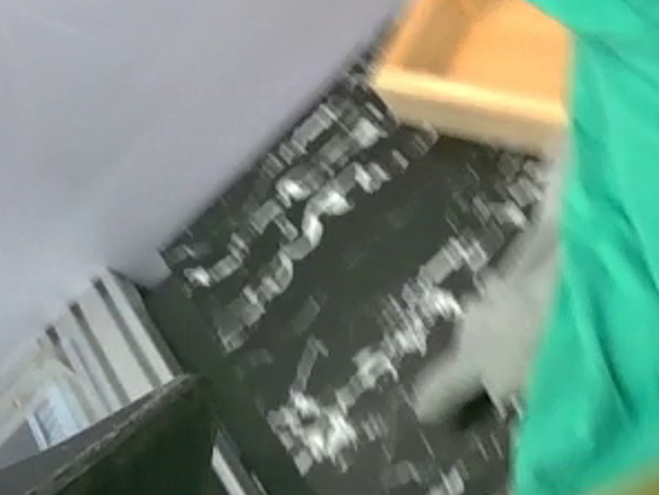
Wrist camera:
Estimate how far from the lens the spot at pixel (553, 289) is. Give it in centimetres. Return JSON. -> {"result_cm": 50.4}
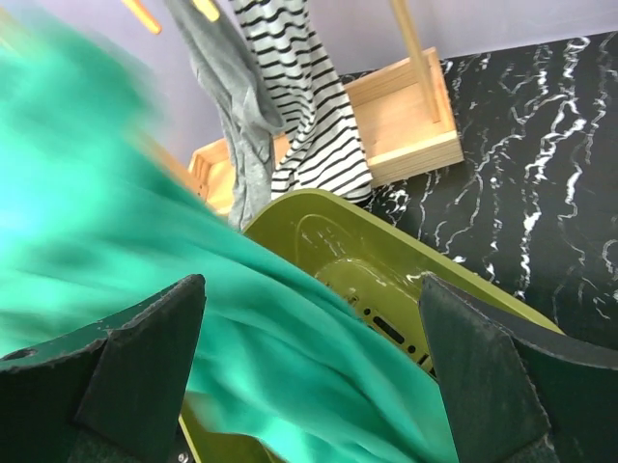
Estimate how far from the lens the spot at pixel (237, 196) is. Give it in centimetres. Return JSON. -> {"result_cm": 68.4}
